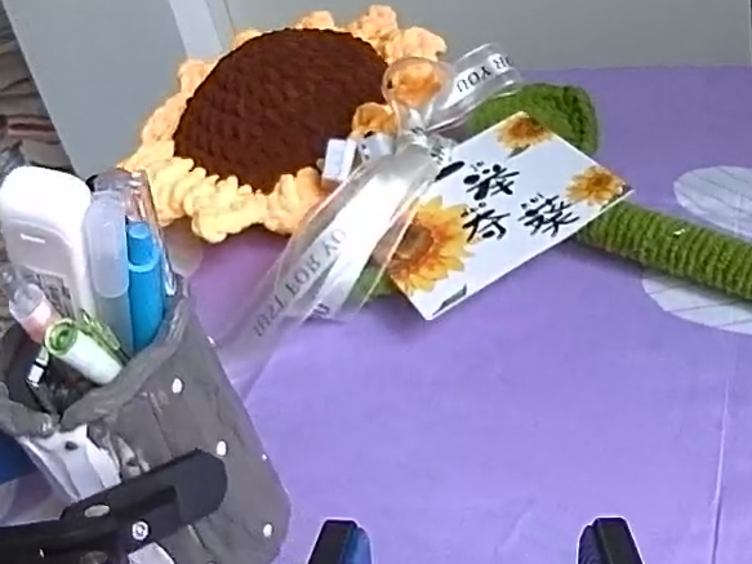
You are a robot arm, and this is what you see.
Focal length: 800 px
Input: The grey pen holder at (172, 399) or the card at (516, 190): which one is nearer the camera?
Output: That would be the grey pen holder.
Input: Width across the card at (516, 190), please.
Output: About 10.6 centimetres, judging by the image.
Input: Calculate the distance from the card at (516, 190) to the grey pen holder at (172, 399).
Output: Roughly 19.9 centimetres in a straight line.
